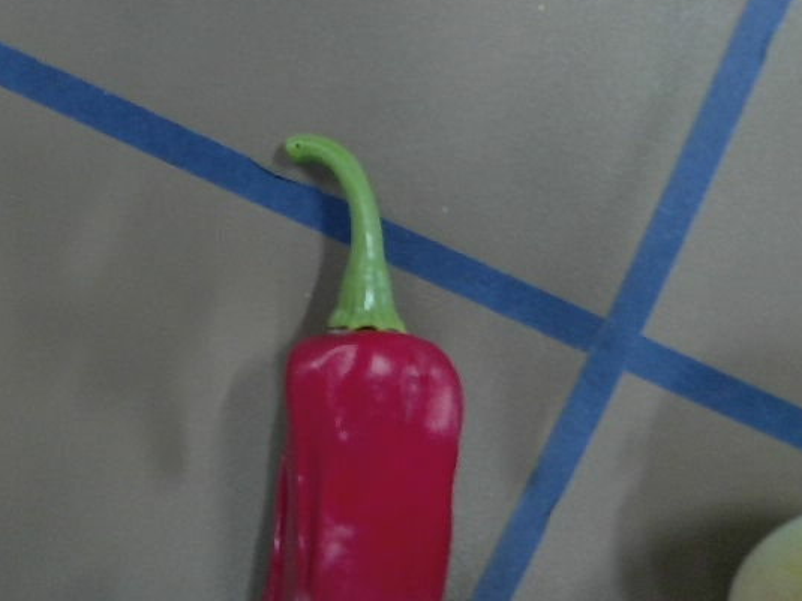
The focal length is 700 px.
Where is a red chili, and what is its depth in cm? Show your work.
Location: (372, 391)
Edges: (287, 367), (458, 376)
Span in pixels = √((458 − 287)² + (376 − 367)²) = 171 px
Real span ≈ 3.9 cm
Distance from the camera = focal length × real span / span in pixels = 700 × 3.9 / 171 = 16.0 cm
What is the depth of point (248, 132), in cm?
17.6
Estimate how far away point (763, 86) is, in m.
0.171
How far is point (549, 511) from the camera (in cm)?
18.2
